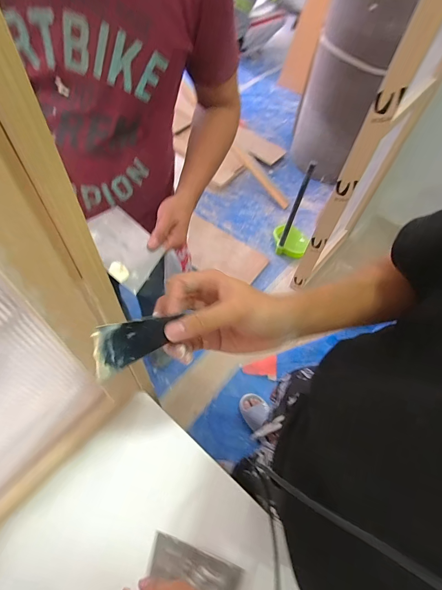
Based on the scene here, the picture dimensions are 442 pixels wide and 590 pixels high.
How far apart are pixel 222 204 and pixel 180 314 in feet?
6.44

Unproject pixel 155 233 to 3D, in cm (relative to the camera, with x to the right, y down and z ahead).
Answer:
(-11.4, -10.7, 56.1)

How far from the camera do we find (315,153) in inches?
78.30

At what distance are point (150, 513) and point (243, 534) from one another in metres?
0.16

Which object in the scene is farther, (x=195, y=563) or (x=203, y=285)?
(x=195, y=563)

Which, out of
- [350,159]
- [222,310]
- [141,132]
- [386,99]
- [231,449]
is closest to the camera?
[222,310]

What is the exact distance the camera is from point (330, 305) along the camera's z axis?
34.4 cm

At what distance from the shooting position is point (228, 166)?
6.878ft

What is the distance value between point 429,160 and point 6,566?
6.661 ft

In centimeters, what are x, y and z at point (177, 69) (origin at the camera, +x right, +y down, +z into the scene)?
(-7.2, -36.8, 52.9)

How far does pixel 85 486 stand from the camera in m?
0.58

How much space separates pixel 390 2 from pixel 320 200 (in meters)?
0.98

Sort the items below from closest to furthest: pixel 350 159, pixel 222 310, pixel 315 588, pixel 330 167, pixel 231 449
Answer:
pixel 222 310
pixel 315 588
pixel 350 159
pixel 231 449
pixel 330 167

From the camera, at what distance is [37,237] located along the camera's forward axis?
0.805ft

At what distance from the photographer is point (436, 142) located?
1.49 m

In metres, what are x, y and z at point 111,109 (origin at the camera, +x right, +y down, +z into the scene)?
(-0.170, -0.289, 0.503)

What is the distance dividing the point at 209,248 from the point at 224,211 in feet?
1.12

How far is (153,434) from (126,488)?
0.319 feet

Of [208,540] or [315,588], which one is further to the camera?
[208,540]

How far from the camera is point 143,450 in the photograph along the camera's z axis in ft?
1.99

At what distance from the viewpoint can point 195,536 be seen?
526mm

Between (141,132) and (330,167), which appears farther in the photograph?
(330,167)

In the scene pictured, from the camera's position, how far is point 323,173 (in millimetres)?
2059
